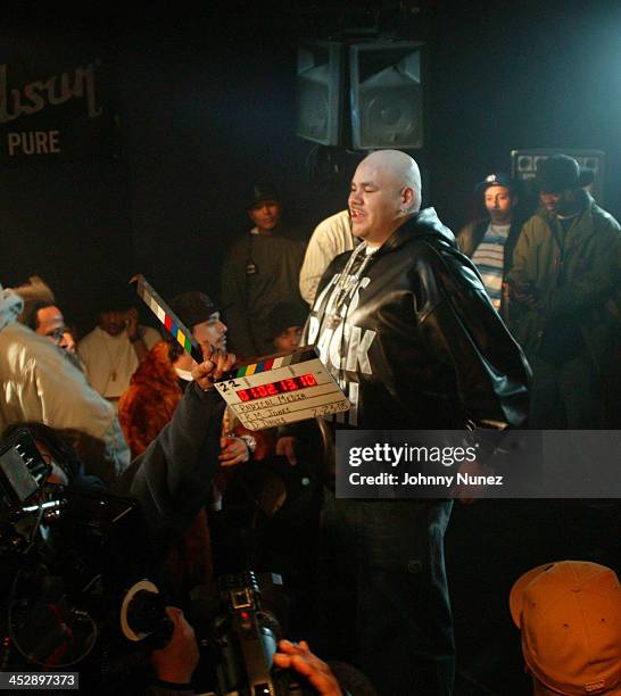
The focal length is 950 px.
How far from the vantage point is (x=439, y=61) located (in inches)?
120

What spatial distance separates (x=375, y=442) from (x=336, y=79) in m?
1.19

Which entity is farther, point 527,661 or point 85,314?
point 85,314

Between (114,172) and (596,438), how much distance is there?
182 cm

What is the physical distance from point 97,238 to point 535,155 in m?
1.48

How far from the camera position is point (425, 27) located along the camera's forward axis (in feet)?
10.0

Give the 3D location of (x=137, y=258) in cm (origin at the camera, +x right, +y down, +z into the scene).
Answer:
(-58, -30, 320)

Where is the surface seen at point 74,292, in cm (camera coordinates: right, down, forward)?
(-81, -19, 327)

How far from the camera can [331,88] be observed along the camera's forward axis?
122 inches

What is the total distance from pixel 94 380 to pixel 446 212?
1337 mm

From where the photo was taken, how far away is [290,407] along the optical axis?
2.82m

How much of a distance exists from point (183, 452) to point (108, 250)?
0.81m

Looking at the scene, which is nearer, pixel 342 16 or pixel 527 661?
pixel 527 661

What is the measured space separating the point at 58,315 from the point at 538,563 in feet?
5.99

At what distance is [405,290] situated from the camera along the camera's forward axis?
290 cm

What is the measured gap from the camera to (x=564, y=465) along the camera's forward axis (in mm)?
3064

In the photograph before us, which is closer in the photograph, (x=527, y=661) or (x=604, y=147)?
(x=527, y=661)

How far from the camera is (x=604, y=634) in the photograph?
2277mm

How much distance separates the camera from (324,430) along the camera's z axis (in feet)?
10.1

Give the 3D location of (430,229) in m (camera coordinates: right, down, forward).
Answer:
(0.37, -0.37, 2.96)

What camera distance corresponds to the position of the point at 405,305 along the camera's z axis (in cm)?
290
